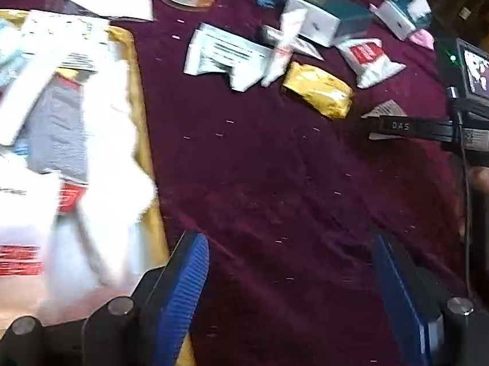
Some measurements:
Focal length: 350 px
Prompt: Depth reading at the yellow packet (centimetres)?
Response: 38.0

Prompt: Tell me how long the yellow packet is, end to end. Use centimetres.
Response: 7.9

